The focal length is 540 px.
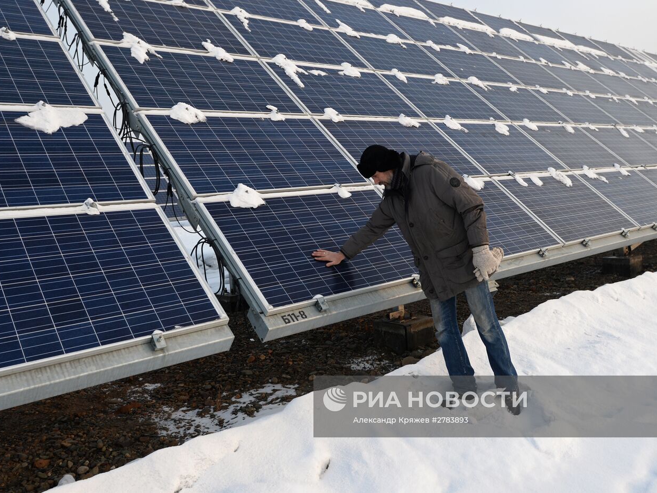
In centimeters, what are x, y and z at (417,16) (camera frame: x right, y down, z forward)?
(207, -537, 1266)

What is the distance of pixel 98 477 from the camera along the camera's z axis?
367 centimetres

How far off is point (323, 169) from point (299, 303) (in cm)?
220

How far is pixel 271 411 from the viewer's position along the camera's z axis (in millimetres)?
5447

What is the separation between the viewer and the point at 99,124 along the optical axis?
18.6ft

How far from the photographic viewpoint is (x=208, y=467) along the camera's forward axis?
12.9 ft

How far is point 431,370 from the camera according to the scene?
5.35 m

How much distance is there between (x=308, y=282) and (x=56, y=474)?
2679 mm

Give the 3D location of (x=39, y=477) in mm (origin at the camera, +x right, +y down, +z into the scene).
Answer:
(-2358, 1890, 4338)

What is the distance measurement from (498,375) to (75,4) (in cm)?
712

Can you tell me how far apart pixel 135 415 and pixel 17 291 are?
6.93 ft

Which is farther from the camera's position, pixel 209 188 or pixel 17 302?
pixel 209 188

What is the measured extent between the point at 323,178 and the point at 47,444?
12.9 ft

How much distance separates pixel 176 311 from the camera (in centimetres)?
433

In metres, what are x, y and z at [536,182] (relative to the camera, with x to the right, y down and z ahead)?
(3.22, -0.99, 8.44)

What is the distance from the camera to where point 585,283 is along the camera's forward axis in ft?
33.8

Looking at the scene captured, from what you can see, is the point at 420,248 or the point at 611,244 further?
the point at 611,244

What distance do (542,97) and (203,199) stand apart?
9.22 m

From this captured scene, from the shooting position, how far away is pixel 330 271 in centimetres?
538

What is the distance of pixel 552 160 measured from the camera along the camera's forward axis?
940cm

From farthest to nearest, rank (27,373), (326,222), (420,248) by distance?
1. (326,222)
2. (420,248)
3. (27,373)

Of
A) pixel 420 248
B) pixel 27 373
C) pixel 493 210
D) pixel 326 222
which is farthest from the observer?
pixel 493 210

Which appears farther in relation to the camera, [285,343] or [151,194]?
[285,343]
